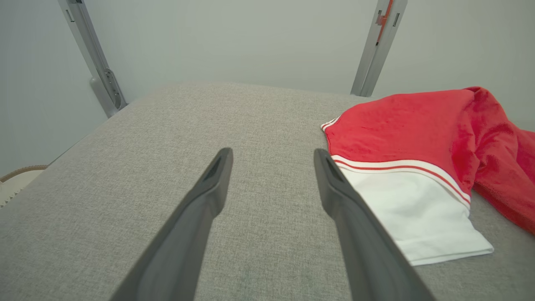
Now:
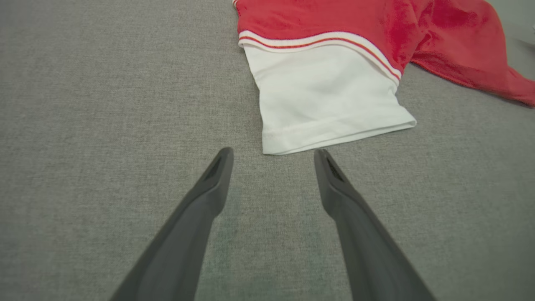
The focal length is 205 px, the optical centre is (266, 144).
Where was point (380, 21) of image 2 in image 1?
[451, 153]
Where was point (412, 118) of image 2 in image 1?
[489, 245]
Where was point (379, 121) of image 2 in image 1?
[459, 246]
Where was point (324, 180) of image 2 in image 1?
on the gripper
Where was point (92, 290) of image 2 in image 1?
out of view
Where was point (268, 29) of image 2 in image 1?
[352, 153]
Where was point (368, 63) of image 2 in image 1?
[444, 190]
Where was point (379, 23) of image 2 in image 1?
[450, 155]
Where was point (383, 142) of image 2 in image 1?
[465, 268]
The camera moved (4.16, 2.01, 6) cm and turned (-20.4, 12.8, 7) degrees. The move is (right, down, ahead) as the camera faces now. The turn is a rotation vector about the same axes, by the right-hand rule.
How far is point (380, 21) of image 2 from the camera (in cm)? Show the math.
Match in image 1: (451, 153)
Lens distortion: too large to triangulate
Depth by eye ≈ 18.9 cm
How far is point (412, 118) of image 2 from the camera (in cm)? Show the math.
Match in image 1: (489, 245)
Lens distortion: too large to triangulate
Depth by eye ≈ 17.3 cm
